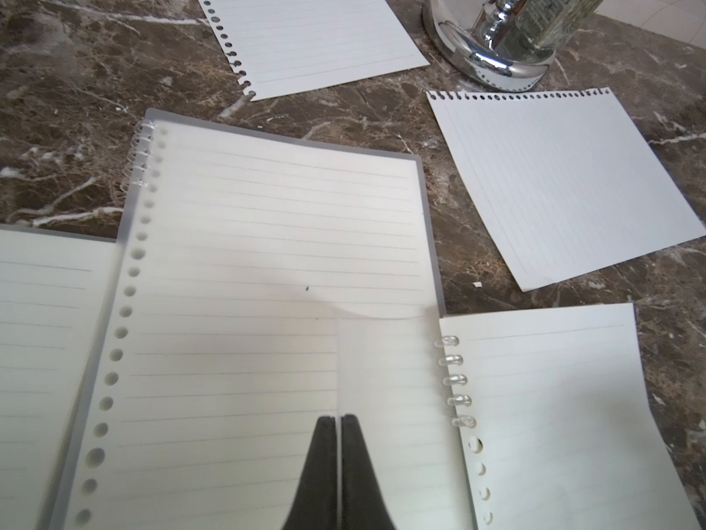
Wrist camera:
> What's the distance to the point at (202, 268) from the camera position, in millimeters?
approx. 157 millimeters
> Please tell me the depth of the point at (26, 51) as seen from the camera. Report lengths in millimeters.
approx. 177 millimeters
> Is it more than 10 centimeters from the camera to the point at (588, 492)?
yes
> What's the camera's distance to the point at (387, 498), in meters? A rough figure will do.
approx. 0.15 meters
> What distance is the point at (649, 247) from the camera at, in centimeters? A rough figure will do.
approx. 28 centimeters
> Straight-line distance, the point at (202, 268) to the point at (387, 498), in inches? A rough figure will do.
approx. 6 inches
